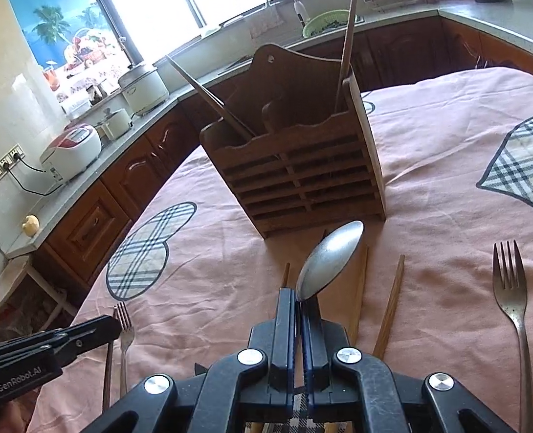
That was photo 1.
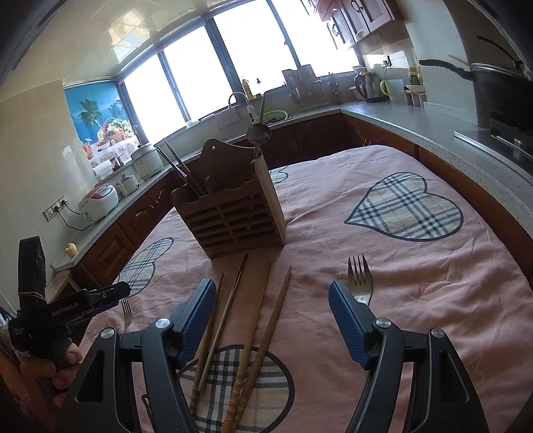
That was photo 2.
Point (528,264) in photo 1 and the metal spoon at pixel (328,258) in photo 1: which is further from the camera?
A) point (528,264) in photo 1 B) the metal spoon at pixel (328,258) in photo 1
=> A
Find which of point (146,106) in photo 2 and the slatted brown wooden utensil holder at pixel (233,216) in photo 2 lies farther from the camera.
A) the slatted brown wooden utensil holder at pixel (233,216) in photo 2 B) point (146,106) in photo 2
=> B
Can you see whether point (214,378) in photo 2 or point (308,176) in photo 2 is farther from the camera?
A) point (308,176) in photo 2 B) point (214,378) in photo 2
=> A
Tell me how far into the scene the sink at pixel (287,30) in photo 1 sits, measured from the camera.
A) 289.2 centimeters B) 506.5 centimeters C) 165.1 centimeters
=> C
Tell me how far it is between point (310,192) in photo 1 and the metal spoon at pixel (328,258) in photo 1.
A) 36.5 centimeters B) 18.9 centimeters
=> B
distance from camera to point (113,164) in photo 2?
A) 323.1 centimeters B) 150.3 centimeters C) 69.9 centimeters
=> B
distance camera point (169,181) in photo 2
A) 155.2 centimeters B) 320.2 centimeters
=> A
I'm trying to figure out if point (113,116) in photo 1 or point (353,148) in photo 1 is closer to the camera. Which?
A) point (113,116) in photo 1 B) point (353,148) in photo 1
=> B
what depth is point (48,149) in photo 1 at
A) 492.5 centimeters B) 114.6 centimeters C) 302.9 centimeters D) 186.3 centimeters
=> B
